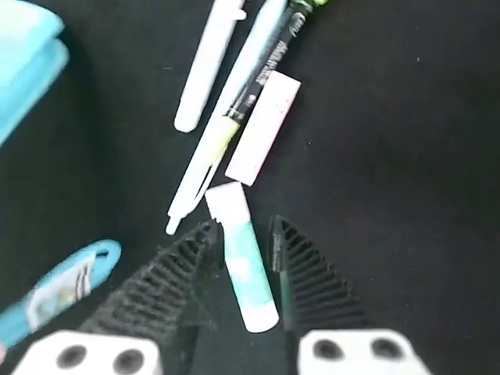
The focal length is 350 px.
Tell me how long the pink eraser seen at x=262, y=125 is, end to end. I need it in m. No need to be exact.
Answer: 0.06 metres
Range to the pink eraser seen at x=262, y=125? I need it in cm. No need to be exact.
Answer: 19 centimetres
